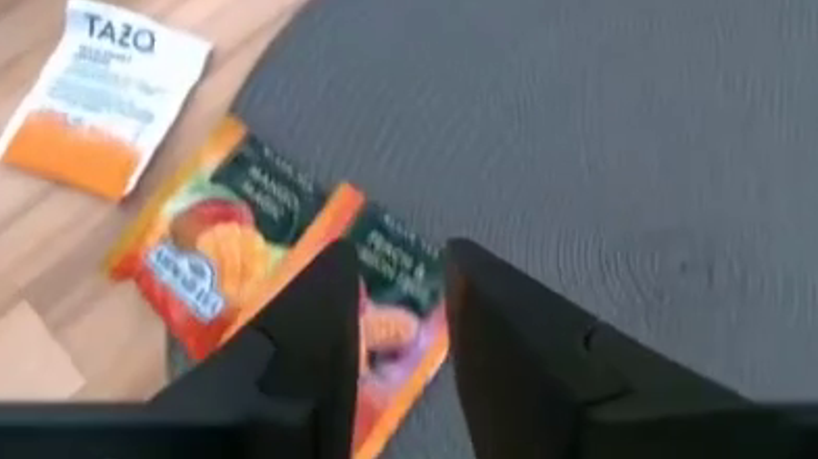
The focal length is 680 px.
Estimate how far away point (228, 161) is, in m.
0.26
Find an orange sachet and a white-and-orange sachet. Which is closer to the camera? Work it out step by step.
Orange sachet: pixel (230, 234), depth ≈ 25.1 cm
White-and-orange sachet: pixel (99, 97), depth ≈ 28.2 cm
Compare the depths: 25.1 < 28.2
Closer: orange sachet
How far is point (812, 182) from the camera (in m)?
0.26
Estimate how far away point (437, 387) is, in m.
0.23
